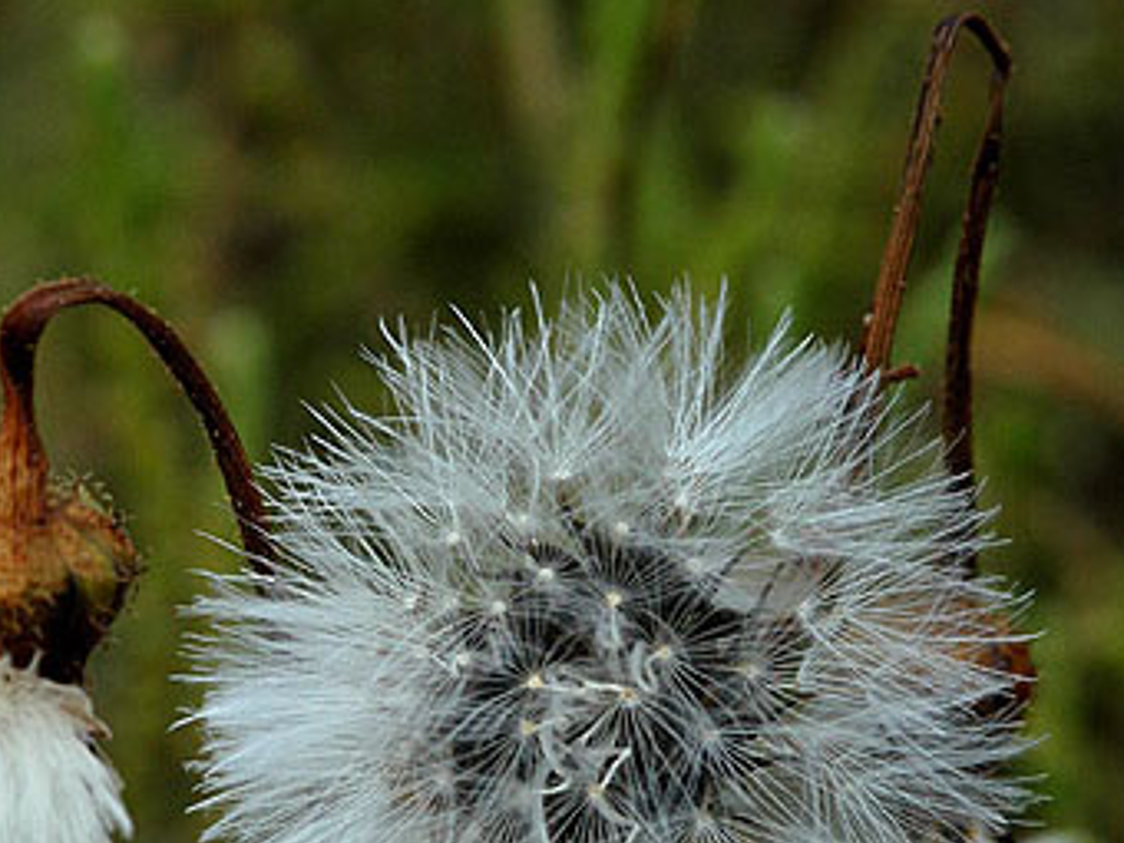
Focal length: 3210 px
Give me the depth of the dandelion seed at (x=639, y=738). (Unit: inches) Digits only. 5.6
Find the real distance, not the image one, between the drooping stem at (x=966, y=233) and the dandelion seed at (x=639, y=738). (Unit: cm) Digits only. 2.9
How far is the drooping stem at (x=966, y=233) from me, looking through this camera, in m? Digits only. 0.149
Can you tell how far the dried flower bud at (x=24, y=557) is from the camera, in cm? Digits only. 13.9
